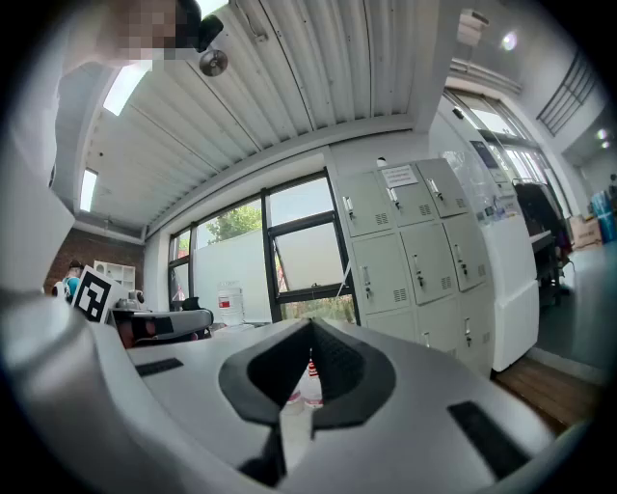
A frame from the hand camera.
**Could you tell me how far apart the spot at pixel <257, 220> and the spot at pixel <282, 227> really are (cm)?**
The Euclidean distance from the spot at pixel <257, 220> to the spot at pixel <282, 227> measures 51 centimetres.

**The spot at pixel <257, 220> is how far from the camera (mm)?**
The camera is separated from the spot at pixel <257, 220> by 2032 millimetres.

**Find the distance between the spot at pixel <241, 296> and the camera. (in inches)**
In this image, the depth of the spot at pixel <241, 296> is roughly 53 inches.

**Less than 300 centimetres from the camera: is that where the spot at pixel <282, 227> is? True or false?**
True.

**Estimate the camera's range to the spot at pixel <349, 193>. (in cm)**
The camera is separated from the spot at pixel <349, 193> by 90 centimetres.

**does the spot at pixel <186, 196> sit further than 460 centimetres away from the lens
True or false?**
False.

